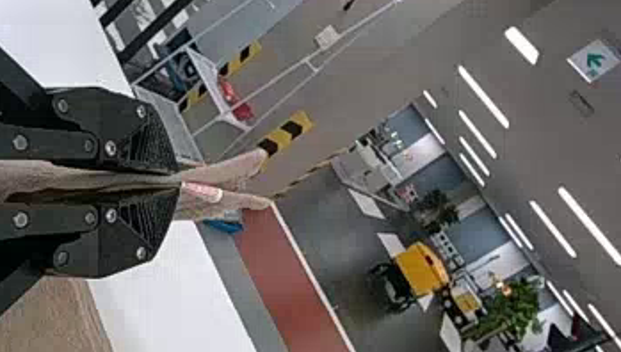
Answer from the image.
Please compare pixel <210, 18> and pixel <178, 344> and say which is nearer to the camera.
Pixel <178, 344>.

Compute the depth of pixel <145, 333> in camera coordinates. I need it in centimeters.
Around 42 cm.

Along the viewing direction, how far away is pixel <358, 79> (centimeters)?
Around 225 cm.

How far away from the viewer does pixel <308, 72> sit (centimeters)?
Around 238 cm.

